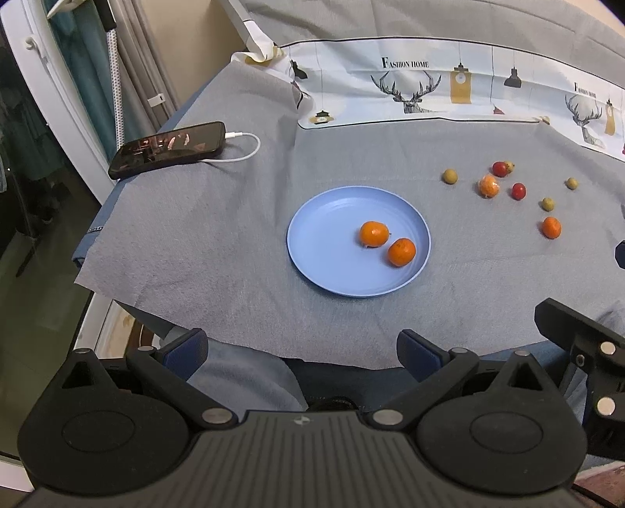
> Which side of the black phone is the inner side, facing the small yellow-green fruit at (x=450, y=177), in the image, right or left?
Right.
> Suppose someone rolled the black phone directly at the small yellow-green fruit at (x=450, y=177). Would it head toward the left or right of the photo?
Right.
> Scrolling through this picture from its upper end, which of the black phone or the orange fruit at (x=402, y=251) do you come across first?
The black phone.
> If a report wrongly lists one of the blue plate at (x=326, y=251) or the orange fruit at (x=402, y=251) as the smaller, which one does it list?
The blue plate.
